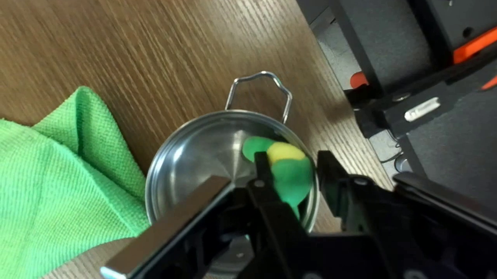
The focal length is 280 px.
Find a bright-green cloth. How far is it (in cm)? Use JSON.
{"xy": [58, 186], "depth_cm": 18.2}
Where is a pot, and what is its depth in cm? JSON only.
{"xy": [193, 143], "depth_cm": 17.9}
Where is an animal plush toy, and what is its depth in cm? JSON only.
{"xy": [291, 180], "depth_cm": 13.8}
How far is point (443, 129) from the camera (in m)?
0.193
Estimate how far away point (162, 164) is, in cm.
17.1
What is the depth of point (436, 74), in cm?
16.1
